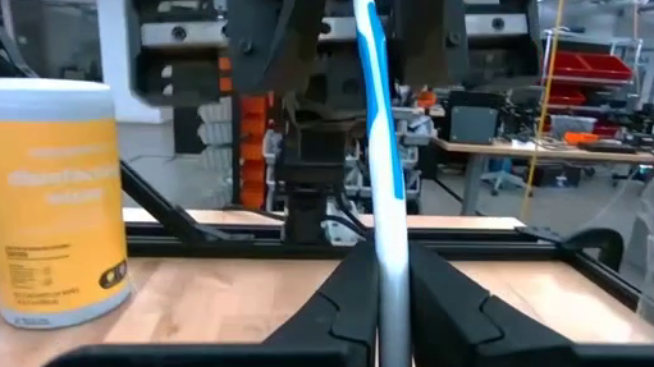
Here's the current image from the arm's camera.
Question: From the camera's point of view, is point (612, 238) more than 0.69 meters away?
Answer: no

Question: For point (443, 198) and point (510, 115), whose distance to the camera is larger?
Answer: point (443, 198)

Question: Give the depth of point (103, 226) relative to the camera. In meters, please. No need to be exact. Number only.
Answer: 0.4

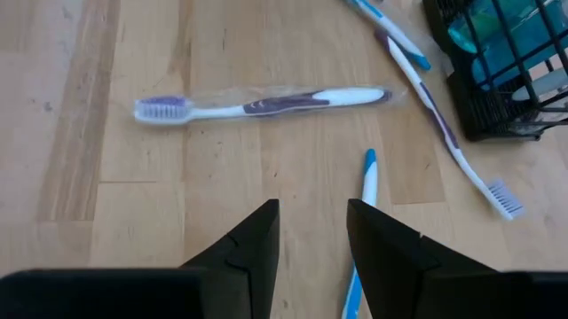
Question: From the camera's point of view, is the wrapped purple toothbrush at pixel (267, 102) more than 0.5 meters away?
Answer: no

Question: For point (266, 50) and point (357, 252), whose distance to the camera is larger?
Answer: point (266, 50)

Question: Give the depth of point (487, 47) relative to the camera. In meters, please. No need to be exact. Number only.
Answer: 0.2

